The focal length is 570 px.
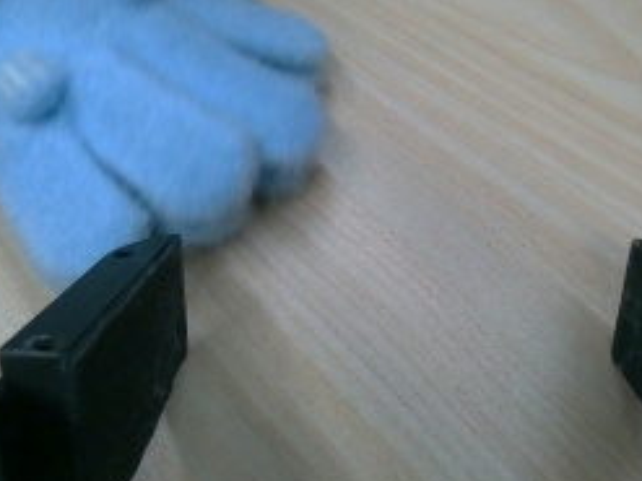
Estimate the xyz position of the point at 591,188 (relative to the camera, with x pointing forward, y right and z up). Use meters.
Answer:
(0.117, 0.058, 0.011)

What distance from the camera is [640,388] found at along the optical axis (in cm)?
9.1

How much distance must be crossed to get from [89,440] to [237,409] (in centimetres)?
3.9

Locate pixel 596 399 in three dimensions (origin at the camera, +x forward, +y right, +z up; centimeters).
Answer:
(9.7, 4.8, -2.8)

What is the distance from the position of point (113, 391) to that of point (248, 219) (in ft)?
0.182

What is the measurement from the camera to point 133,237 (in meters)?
0.093

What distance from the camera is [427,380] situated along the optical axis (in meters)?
0.100

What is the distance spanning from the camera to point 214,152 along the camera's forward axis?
10.3 centimetres

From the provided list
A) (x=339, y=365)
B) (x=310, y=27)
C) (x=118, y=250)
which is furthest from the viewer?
(x=310, y=27)

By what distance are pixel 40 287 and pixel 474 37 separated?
114 mm

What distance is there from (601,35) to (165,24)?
0.348ft

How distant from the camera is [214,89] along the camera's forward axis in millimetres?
111

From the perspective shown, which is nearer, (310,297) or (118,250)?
(118,250)

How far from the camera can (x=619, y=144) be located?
12.3cm

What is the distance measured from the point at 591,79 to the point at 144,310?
0.379 feet

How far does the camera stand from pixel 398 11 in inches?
5.69

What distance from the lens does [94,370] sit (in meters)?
0.063

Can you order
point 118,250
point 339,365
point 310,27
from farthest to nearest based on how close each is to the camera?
point 310,27, point 339,365, point 118,250

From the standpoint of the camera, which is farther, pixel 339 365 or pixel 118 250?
pixel 339 365

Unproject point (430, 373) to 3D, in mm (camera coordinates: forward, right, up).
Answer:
(101, 20, -24)

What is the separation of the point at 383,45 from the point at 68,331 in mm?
105

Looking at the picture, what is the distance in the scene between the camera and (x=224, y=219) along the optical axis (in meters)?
0.106

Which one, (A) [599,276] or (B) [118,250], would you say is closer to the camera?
(B) [118,250]
